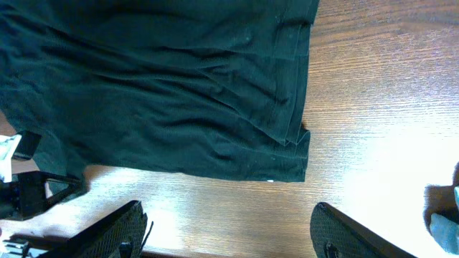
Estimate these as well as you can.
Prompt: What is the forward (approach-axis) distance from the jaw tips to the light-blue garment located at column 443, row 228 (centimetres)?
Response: approx. 10.9cm

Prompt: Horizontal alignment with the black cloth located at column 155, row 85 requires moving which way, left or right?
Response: left

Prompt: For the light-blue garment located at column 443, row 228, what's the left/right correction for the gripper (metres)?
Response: right: 0.228m

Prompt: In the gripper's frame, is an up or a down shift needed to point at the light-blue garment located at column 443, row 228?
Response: down

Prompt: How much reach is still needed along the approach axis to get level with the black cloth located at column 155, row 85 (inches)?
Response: approx. 9.6in

